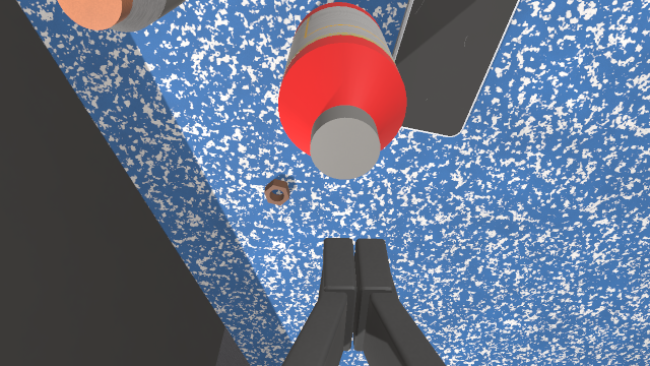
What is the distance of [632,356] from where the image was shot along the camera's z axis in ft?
1.625

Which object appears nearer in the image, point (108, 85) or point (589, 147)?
point (108, 85)

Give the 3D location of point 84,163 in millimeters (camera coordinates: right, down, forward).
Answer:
(-434, -36, 754)

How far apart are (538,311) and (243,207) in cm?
33.6

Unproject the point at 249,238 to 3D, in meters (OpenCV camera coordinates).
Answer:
(-0.072, 0.053, 0.398)

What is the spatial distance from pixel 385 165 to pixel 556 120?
5.41 inches

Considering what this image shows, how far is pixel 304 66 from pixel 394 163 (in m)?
0.172

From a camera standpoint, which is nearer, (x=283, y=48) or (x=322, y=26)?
(x=322, y=26)

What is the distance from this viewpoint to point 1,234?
0.567 metres

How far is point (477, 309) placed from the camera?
45.1 centimetres

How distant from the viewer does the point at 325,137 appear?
0.175m

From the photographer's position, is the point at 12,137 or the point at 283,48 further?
the point at 12,137

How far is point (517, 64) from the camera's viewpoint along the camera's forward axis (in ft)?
1.000

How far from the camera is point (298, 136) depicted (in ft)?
0.691

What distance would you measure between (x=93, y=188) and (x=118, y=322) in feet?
0.805

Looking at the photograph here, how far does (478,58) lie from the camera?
0.965 ft

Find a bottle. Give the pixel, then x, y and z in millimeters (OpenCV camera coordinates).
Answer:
(341, 90), at (8, -41, 187)

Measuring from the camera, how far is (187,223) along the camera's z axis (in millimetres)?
388

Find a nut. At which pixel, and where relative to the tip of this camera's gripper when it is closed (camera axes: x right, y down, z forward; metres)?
(276, 197), offset (-0.050, -0.012, 0.246)

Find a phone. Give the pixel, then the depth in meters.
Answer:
(447,59), 0.295 meters
